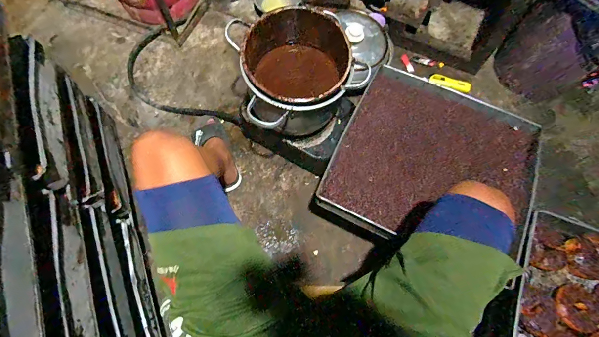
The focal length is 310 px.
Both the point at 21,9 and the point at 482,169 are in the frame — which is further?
the point at 21,9

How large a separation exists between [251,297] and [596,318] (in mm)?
751

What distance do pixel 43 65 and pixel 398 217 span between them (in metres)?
0.85

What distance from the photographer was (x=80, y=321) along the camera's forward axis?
0.49 metres

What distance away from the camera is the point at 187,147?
0.49m

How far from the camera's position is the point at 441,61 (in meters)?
1.17

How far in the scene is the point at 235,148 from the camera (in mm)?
970

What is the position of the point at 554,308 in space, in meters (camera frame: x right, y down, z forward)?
(0.550, 0.301, 0.664)

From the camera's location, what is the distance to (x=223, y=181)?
91.4 cm

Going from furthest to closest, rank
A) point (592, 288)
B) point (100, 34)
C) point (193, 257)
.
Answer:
point (100, 34)
point (592, 288)
point (193, 257)

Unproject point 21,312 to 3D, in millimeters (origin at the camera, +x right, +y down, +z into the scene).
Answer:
(-338, 175, 373)

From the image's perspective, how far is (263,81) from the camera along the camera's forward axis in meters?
0.88

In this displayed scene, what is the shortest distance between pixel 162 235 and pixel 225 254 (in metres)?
0.10

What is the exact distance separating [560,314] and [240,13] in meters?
1.40

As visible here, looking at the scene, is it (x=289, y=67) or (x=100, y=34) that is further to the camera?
(x=100, y=34)

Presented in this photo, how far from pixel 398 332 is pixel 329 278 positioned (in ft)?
1.13

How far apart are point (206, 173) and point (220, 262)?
13.9cm

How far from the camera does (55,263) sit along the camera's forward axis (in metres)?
0.49

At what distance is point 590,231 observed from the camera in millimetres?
694

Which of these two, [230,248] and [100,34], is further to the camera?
[100,34]

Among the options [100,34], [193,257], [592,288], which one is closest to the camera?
[193,257]

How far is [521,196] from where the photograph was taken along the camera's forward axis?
29.09 inches

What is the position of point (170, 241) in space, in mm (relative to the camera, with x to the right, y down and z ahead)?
(-183, 104, 435)
